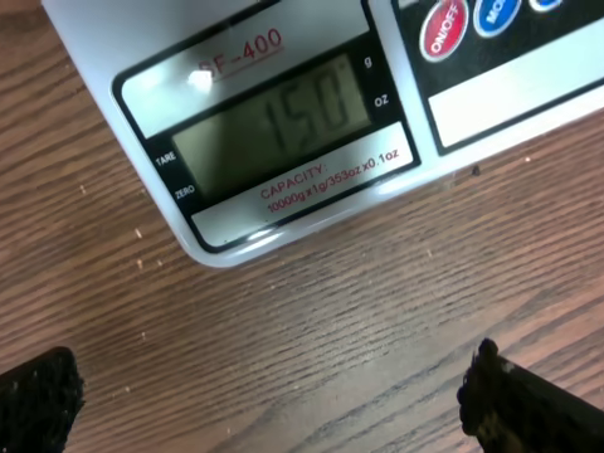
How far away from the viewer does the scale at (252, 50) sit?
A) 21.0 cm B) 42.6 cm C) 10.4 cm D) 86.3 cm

C) 10.4 cm

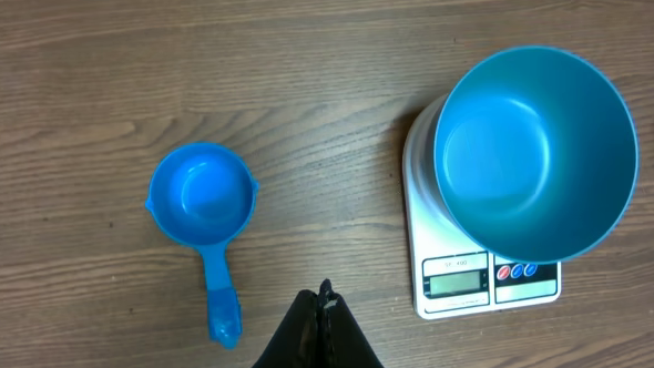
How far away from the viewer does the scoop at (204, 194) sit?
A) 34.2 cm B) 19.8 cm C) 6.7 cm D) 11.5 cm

A) 34.2 cm

